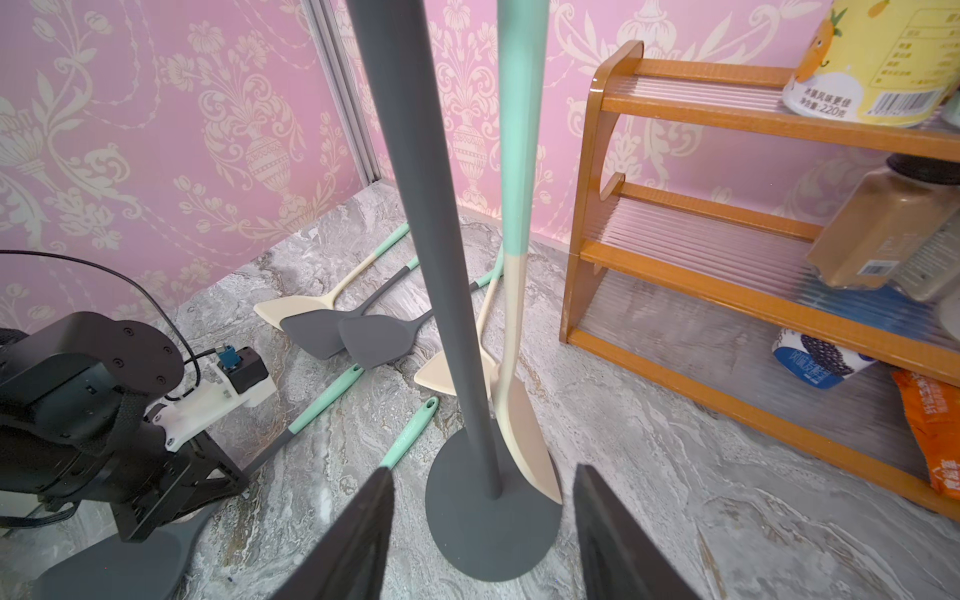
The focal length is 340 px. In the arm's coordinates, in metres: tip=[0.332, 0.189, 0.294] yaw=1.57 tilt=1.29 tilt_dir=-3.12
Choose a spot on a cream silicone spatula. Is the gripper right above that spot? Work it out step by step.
Cream silicone spatula: pixel (515, 167)
Spot straight below the gripper: below the picture
Offset right in the picture ≈ 0.014 m
Offset up in the picture ≈ 0.073 m
Picture right, in the arm's axes = (cos(yaw), sin(yaw)) = (cos(1.57), sin(1.57)) = (0.001, 1.000)
Picture up, in the arm's axes = (-sin(yaw), cos(yaw)) = (-1.000, 0.001)
Move = offset right × picture right + offset up × picture up = 0.014 × (0.001, 1.000) + 0.073 × (-1.000, 0.001) = (-0.073, 0.014) m
Target = tip + move = (0.332, 0.189) + (-0.073, 0.014) = (0.259, 0.203) m
Length of the move = √((-0.073)² + 0.014²) = 0.074 m
Lined up (within 0.02 m)? 0.074 ≥ 0.02, so no
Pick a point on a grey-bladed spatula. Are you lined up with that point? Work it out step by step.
Grey-bladed spatula: pixel (378, 336)
Spot straight below the gripper: below the picture
Offset right in the picture ≈ -0.162 m
Offset up in the picture ≈ 0.268 m
Picture right, in the arm's axes = (cos(yaw), sin(yaw)) = (cos(1.57), sin(1.57)) = (0.001, 1.000)
Picture up, in the arm's axes = (-sin(yaw), cos(yaw)) = (-1.000, 0.001)
Move = offset right × picture right + offset up × picture up = -0.162 × (0.001, 1.000) + 0.268 × (-1.000, 0.001) = (-0.268, -0.162) m
Target = tip + move = (0.332, 0.189) + (-0.268, -0.162) = (0.064, 0.027) m
Length of the move = √((-0.268)² + (-0.162)²) = 0.313 m
Lined up (within 0.02 m)? 0.313 ≥ 0.02, so no
